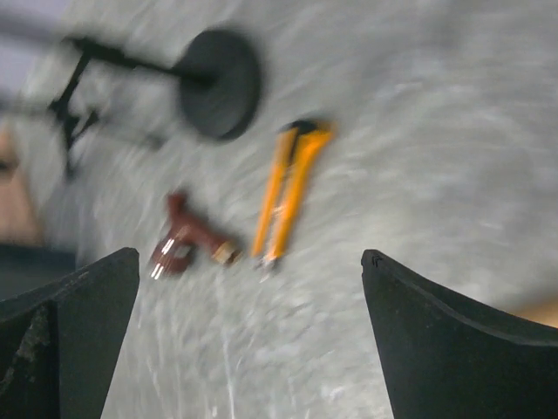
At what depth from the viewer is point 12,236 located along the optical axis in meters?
0.631

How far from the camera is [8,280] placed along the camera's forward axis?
450 millimetres

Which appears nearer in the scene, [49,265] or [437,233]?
[437,233]

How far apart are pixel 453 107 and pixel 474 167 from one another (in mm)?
42

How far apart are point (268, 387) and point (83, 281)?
0.972ft

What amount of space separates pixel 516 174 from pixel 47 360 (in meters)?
0.261

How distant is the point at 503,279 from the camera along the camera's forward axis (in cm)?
24.7

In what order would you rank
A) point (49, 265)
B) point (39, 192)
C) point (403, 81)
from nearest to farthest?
1. point (403, 81)
2. point (49, 265)
3. point (39, 192)

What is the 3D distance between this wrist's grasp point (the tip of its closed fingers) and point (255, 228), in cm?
20.5

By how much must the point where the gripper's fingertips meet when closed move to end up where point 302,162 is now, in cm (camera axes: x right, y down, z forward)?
(3.0, -5.6, 15.8)

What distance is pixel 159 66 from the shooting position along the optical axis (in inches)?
11.83

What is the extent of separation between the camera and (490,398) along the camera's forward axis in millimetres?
66

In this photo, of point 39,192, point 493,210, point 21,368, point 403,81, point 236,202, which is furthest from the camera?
point 39,192

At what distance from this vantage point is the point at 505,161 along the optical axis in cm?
24.3

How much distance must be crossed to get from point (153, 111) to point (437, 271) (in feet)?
1.105

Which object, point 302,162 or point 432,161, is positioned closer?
point 432,161

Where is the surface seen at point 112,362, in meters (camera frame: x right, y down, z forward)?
(-0.054, 0.050, 0.120)

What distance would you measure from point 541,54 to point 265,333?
0.296 meters

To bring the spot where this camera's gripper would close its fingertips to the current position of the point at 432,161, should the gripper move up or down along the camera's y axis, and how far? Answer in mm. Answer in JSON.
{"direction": "up", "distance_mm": 52}

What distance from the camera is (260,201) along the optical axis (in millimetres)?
349

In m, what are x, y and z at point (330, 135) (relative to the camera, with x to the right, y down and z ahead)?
(0.041, -0.059, 0.306)

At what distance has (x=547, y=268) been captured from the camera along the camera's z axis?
23.4cm

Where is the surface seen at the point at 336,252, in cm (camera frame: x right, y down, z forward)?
(4.6, 3.5, 31.0)

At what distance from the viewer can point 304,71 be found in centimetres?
31.7

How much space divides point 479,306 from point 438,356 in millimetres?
16

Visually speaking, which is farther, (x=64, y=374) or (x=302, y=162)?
(x=302, y=162)

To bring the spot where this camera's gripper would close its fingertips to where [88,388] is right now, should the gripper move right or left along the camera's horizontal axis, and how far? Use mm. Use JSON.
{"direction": "left", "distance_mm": 42}
